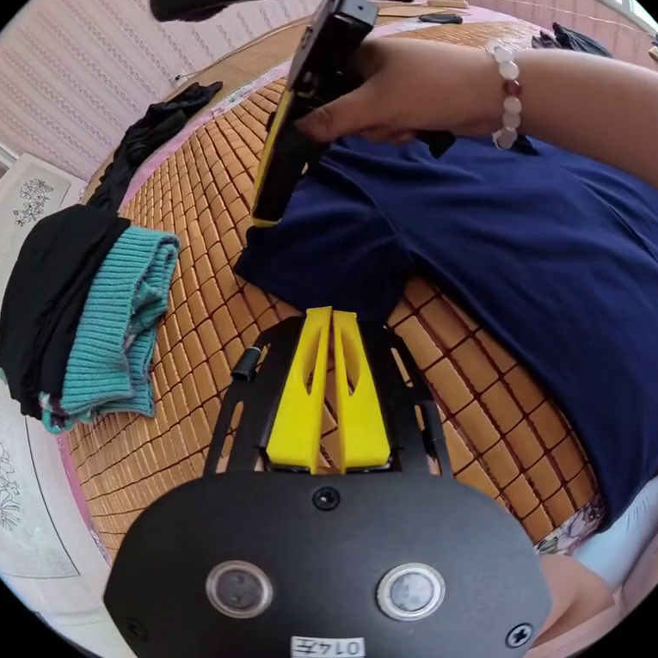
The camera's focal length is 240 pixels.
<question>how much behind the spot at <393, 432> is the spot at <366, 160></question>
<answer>14.6 cm</answer>
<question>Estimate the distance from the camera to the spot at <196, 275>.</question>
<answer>27.0 cm</answer>
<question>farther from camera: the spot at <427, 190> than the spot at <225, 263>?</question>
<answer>No</answer>
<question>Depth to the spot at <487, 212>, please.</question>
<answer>17.4 cm</answer>
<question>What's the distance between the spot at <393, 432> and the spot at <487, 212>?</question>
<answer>21.2 cm</answer>
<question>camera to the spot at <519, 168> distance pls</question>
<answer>17.0 cm</answer>
